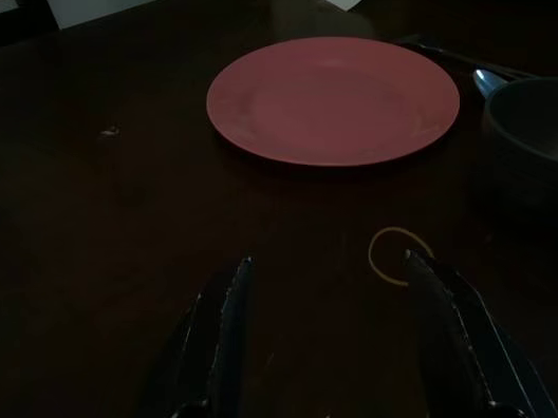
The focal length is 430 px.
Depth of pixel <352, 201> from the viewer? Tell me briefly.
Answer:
Roughly 281 mm.
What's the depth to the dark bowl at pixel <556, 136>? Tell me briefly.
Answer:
282 mm or so.
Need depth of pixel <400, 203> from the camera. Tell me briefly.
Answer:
Roughly 278 mm from the viewpoint.
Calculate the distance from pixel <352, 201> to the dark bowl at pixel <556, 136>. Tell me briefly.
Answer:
Close to 144 mm.
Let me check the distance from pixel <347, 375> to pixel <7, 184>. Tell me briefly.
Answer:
roughly 275 mm
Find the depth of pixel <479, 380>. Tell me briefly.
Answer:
Roughly 66 mm from the viewpoint.
